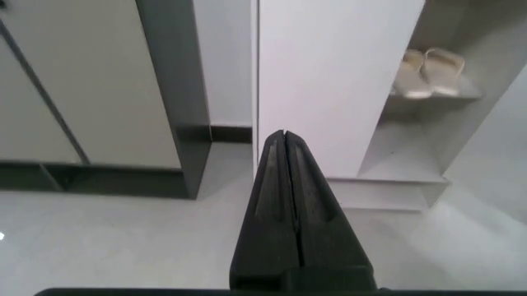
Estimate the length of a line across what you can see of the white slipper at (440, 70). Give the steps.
True span ≈ 7.9 cm
Edge pixels: (422, 67), (458, 74)
Span in the image = √((458 - 422)² + (74 - 67)²) = 37 px
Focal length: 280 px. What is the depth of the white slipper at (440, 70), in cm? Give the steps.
Depth = focal length × true span / span in the image = 280 × 7.9 / 37 = 59.8 cm
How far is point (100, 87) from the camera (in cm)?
53.8
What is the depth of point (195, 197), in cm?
80.2
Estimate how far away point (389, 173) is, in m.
0.705
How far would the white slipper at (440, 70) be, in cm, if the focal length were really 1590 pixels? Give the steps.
Depth = focal length × true span / span in the image = 1590 × 7.9 / 37 = 339.5 cm
